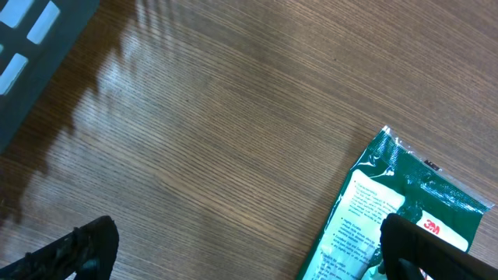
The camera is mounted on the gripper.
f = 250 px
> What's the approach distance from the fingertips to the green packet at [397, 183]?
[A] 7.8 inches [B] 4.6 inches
[B]
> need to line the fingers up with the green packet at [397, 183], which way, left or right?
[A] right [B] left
[A]
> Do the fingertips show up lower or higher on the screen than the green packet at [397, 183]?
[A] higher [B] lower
[B]
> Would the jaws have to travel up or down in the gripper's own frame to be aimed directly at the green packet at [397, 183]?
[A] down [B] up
[A]
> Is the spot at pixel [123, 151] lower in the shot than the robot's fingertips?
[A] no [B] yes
[A]
